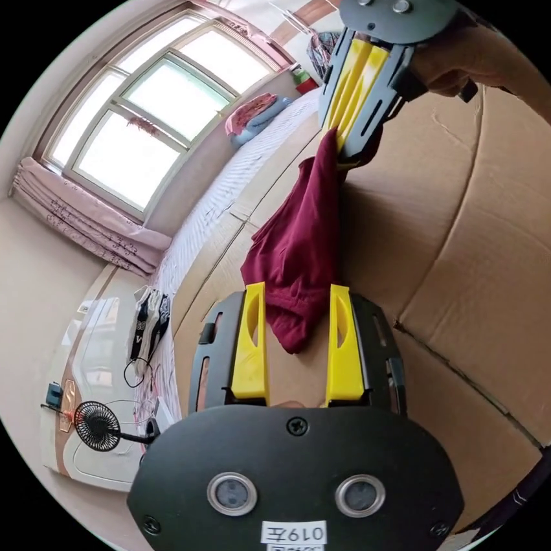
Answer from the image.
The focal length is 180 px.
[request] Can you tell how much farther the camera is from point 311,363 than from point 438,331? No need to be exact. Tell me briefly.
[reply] Estimated 9 cm.
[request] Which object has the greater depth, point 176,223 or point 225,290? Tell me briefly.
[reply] It would be point 176,223.
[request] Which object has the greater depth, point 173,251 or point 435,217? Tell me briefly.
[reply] Point 173,251 is deeper.
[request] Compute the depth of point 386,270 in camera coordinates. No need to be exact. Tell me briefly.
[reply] Somewhere near 20 cm.
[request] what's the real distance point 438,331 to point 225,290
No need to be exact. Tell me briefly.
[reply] Looks like 47 cm.
